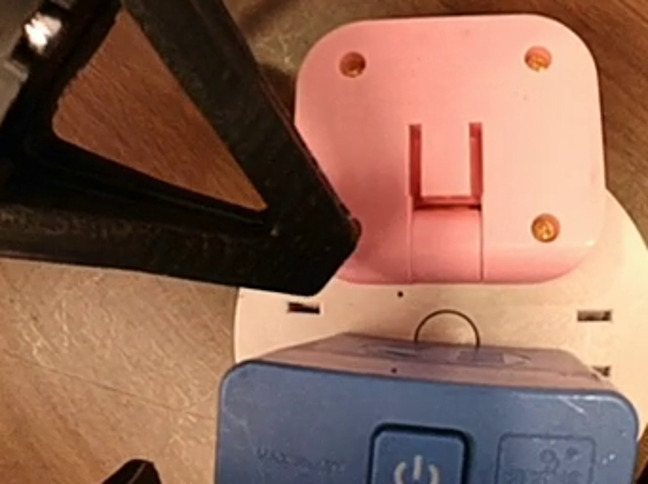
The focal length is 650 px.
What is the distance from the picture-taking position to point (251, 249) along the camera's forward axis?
0.354ft

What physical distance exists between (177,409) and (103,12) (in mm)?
125

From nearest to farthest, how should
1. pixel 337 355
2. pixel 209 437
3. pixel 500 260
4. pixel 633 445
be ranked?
pixel 633 445, pixel 337 355, pixel 500 260, pixel 209 437

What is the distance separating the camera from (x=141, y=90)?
0.657 feet

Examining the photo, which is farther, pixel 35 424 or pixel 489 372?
pixel 35 424

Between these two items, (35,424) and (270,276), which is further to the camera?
(35,424)

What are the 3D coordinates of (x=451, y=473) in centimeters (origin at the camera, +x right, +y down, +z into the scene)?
(1.6, 3.1, 8.1)

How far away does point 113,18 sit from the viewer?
0.355ft

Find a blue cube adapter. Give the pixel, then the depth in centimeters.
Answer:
(424, 477), 8.2 centimeters

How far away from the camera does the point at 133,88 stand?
7.91 inches

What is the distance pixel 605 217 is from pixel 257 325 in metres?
0.086

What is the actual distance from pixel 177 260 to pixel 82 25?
1.60 inches

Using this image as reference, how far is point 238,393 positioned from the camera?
9.1 centimetres

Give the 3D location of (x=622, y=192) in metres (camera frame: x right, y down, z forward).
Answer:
(0.081, -0.012, 0.162)

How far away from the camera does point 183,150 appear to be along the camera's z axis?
0.194 m

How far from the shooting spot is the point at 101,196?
10.5 cm

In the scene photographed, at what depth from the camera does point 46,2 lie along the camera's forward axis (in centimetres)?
7.9

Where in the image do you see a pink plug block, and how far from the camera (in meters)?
[451,141], 0.129 meters

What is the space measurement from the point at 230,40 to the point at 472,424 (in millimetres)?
63
